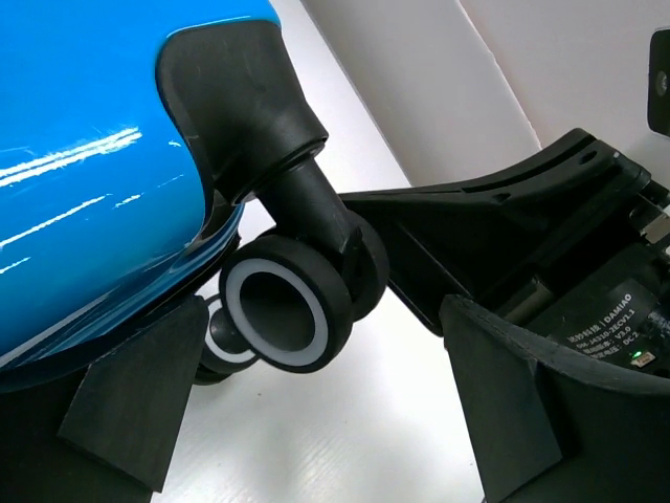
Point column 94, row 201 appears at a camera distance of 0.083 metres.
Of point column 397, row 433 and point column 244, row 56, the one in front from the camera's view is point column 244, row 56.
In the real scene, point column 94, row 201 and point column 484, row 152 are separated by 0.481 metres, point to point.
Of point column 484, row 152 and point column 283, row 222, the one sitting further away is point column 484, row 152.
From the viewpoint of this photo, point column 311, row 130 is 0.126 metres away.
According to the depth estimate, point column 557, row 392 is 0.071 metres from the camera.
